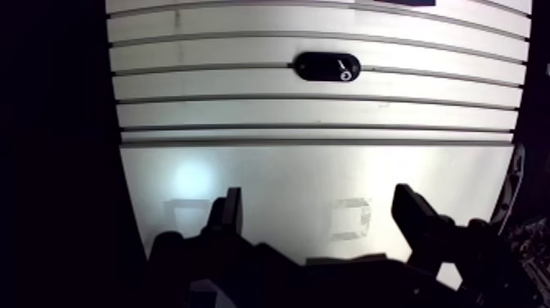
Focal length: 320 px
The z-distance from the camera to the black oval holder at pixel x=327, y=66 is 46.2 cm.
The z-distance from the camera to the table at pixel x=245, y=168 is 53.7 cm.
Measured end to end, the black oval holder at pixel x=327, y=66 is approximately 11.7 cm.
